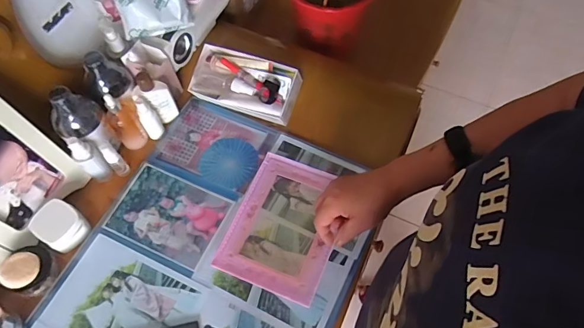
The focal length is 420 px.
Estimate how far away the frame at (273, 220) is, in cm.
66.6
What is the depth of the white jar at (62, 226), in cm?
64.3
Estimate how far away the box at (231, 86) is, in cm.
74.2
